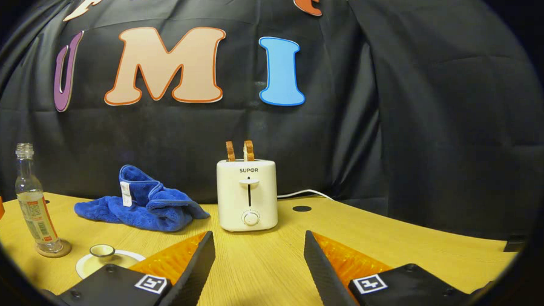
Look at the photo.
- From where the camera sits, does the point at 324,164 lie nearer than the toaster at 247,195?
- No
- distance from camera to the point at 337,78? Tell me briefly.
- The point at 337,78 is at a depth of 27.5 inches.
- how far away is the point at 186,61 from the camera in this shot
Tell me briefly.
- The point at 186,61 is at a depth of 21.0 inches.
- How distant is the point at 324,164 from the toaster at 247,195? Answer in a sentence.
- The vector from the toaster at 247,195 to the point at 324,164 has a length of 16.0 inches.
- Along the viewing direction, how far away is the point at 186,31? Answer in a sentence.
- In camera coordinates, the point at 186,31 has a depth of 20.5 inches.
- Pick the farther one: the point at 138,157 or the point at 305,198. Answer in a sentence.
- For the point at 138,157 versus the point at 305,198, the deeper object is the point at 305,198.
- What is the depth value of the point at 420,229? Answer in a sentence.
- From the viewpoint of this photo, the point at 420,229 is 12.2 inches away.
